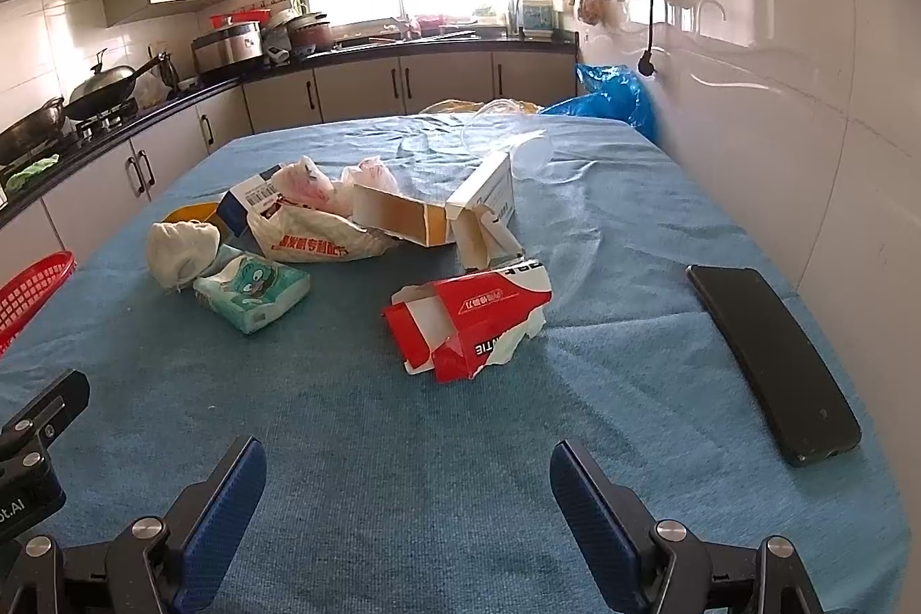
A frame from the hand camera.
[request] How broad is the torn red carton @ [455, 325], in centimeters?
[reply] 4.9 centimeters.
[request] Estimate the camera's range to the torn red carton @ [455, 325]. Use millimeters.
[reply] 210 millimeters.
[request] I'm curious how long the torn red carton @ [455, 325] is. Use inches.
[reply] 3.2 inches.
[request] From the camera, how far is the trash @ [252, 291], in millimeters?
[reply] 263 millimeters.
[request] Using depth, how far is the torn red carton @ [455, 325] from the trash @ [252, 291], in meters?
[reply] 0.138 meters.
